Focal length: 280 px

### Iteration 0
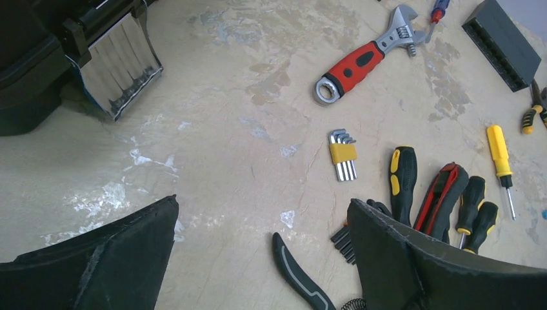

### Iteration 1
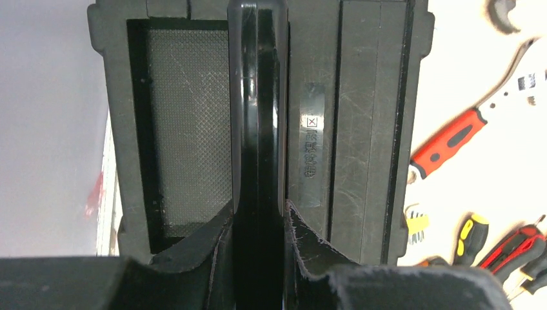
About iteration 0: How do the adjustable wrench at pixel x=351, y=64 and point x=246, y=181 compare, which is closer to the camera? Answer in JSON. {"answer": "point x=246, y=181"}
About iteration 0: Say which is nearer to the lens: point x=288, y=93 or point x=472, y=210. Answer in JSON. {"answer": "point x=288, y=93"}
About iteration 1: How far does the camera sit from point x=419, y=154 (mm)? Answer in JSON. {"answer_mm": 358}
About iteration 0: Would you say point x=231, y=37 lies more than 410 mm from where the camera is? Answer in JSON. {"answer": false}
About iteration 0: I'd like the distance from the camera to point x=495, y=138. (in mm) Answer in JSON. {"answer_mm": 429}
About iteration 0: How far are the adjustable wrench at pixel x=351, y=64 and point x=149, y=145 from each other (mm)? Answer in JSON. {"answer_mm": 248}
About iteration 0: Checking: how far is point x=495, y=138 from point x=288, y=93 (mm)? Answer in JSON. {"answer_mm": 353}
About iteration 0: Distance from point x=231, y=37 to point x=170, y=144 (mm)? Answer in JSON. {"answer_mm": 137}
